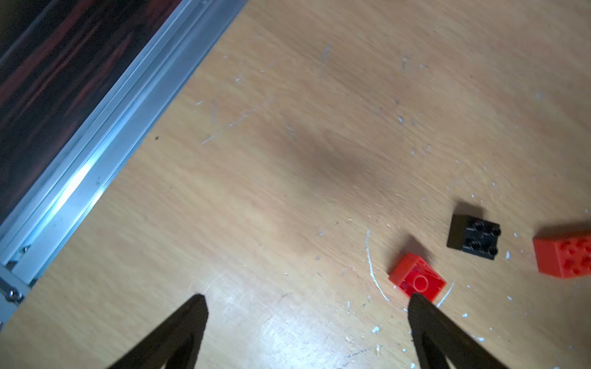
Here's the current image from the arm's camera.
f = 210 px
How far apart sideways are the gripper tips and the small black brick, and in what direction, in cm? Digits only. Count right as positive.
+15.4

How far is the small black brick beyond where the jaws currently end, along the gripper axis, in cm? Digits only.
8.6

